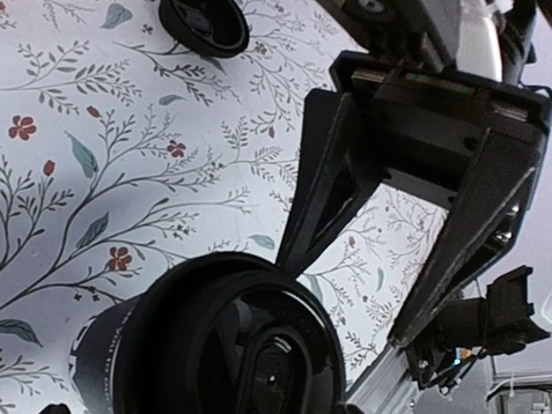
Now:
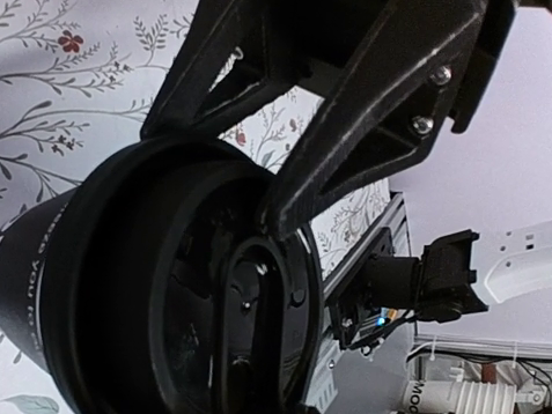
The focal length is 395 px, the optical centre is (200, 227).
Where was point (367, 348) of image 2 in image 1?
[445, 389]
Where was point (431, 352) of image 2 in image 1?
[510, 388]
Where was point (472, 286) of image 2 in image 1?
[531, 317]
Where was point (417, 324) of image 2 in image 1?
[493, 363]
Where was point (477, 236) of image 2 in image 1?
[531, 270]
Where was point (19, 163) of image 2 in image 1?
[150, 247]
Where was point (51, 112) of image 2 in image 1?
[169, 206]
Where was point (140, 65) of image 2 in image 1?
[231, 162]
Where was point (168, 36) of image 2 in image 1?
[248, 134]
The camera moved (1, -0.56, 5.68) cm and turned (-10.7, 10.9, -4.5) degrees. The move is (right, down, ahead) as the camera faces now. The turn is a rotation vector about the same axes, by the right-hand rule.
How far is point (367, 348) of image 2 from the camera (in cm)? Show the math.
In image 1: (445, 389)
Lens distortion: too large to triangulate
Estimated depth ≈ 46.2 cm
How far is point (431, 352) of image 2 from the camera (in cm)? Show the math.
In image 1: (510, 388)
Lens distortion: too large to triangulate
Estimated depth ≈ 61.6 cm
